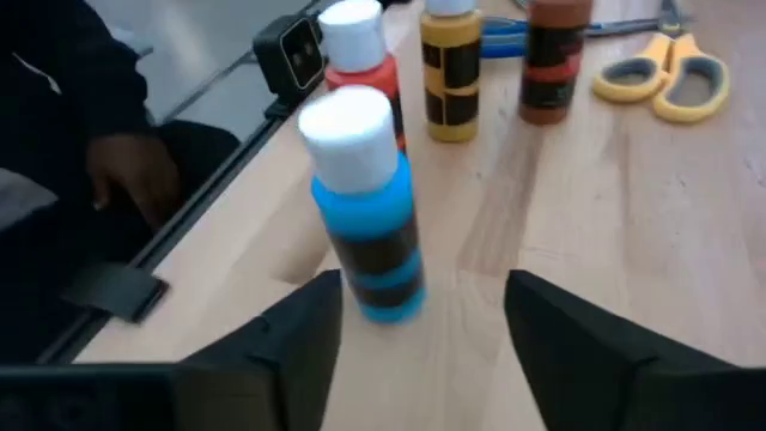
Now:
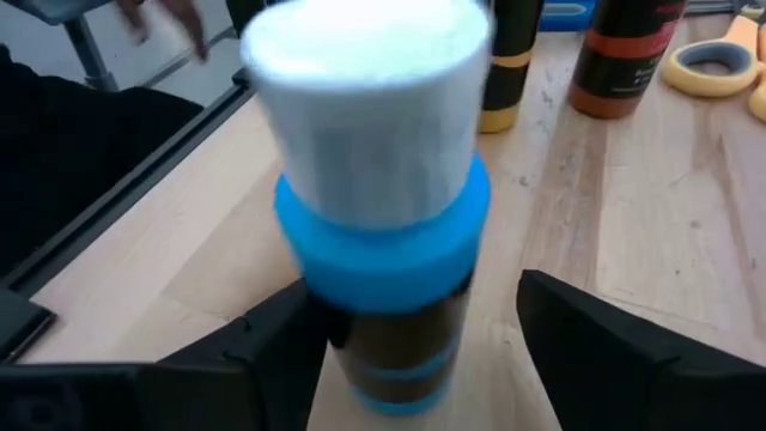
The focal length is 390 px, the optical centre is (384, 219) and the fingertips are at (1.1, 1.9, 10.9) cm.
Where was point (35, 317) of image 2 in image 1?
[154, 288]
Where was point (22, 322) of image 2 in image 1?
[149, 289]
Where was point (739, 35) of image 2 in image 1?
[654, 49]
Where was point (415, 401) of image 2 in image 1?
[397, 306]
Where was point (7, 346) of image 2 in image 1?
[138, 310]
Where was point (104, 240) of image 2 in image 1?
[191, 234]
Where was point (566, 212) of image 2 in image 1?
[508, 195]
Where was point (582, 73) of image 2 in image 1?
[523, 92]
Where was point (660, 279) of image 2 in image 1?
[566, 235]
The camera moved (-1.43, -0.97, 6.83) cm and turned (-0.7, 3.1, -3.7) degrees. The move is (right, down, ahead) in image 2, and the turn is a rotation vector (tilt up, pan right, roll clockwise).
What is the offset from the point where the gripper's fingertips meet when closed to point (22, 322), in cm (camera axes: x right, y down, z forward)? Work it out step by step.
In image 1: (149, 289)
Lens distortion: small
Corrected for the turn = (149, 289) rotated by (0.7, -3.1, 3.7) degrees = (116, 270)
Shift in x = 116 - 22 = 94 px
Pixels from centre = 116 - 384 = -268 px
Depth = (focal length · move right - pixels from centre · move ahead) / shift = (390 · (-1.43) - (-268) · 6.83) / 94 = (-557.7 - (-1830.44)) / 94 = 1272.74 / 94 = 13.5 cm
Right of the camera ≈ -12.7 cm
Down from the camera ≈ 3.6 cm
Offset = (right, down, depth) - fingertips = (-12.7, 3.6, 13.5) - (1.1, 1.9, 10.9) = (-13.8, 1.7, 2.6) cm
Is that point where the fingertips would close? no
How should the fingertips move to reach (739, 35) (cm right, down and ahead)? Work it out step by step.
In image 1: (654, 49)
Lens distortion: small
Corrected for the turn = (654, 49) rotated by (0.7, -3.1, 3.7) degrees = (635, 66)
Shift in x = 635 - 739 = -104 px
Pixels from centre = 635 - 384 = 251 px
Depth = (focal length · move right - pixels from centre · move ahead) / shift = (390 · (-1.43) - 251 · 6.83) / (-104) = (-557.7 - 1714.33) / (-104) = -2272.03 / (-104) = 21.8 cm
Right of the camera ≈ 20.0 cm
Down from the camera ≈ -10.4 cm
Offset = (right, down, depth) - fingertips = (20.0, -10.4, 21.8) - (1.1, 1.9, 10.9) = (18.9, -12.3, 10.9) cm
Is that point where the fingertips would close? no
